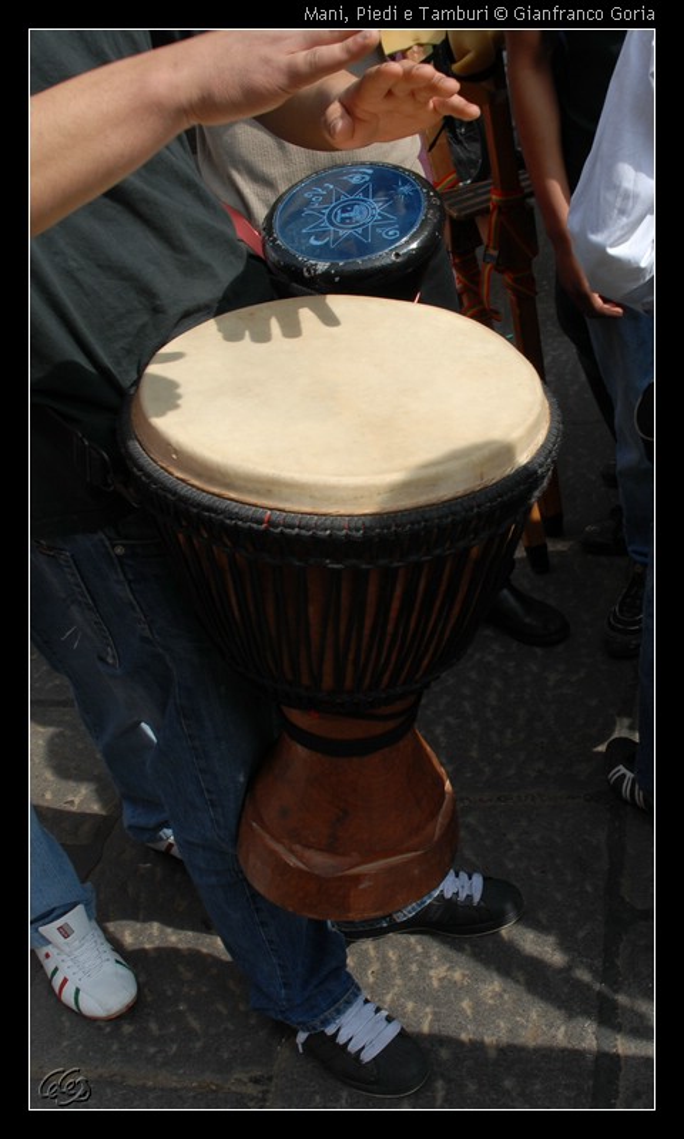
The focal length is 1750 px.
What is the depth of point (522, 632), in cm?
270.5
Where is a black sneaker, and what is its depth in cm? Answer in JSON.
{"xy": [455, 910], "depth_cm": 224.4}
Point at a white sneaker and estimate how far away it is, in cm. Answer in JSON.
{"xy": [86, 967], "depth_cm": 222.2}
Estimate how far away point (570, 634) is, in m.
2.715
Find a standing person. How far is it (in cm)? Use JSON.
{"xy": [81, 514], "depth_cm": 190.4}
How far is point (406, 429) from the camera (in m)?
1.768
